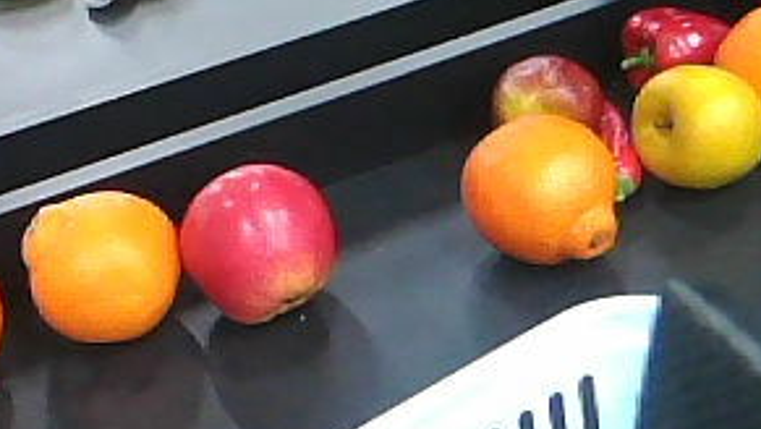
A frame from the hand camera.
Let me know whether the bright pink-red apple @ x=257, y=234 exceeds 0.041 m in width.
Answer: yes
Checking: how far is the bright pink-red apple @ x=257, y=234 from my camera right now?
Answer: ~0.754 m
